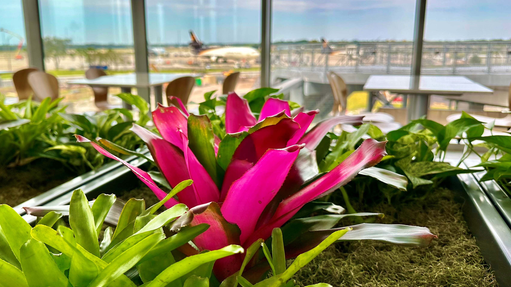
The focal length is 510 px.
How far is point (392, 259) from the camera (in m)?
0.768
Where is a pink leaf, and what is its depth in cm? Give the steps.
Position in the image: (324, 185)
Opposite edges: (244, 244), (385, 142)
Size in pixels = sqrt((385 - 244)^2 + (244 - 142)^2) = 174 px
Actual size ≈ 20.7 cm
Depth = focal length * actual size / size in pixels = 510 * 20.7 / 174 = 60.7 cm
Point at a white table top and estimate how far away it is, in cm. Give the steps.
Position in the image: (425, 84)
Opposite edges: (365, 83), (493, 90)
Size in pixels = sqrt((493 - 365)^2 + (90 - 83)^2) = 128 px
Actual size ≈ 94.4 cm
Depth = focal length * actual size / size in pixels = 510 * 94.4 / 128 = 376.1 cm
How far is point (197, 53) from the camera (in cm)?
549.9
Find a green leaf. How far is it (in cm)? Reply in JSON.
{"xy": [277, 279], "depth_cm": 49.3}
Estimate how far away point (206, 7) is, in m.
5.381
